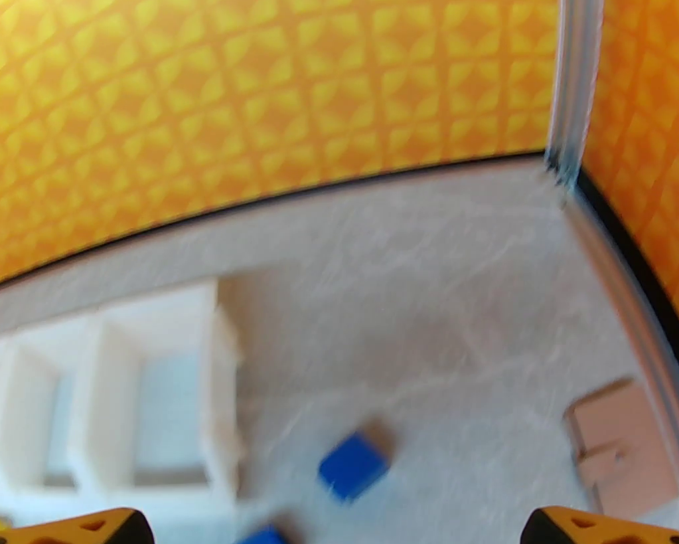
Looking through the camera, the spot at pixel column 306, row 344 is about 39 cm away.
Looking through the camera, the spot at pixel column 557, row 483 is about 28 cm away.
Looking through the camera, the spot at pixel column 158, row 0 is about 35 cm away.
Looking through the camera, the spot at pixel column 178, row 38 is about 38 cm away.
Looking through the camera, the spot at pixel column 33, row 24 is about 32 cm away.
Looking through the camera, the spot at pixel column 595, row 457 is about 27 cm away.
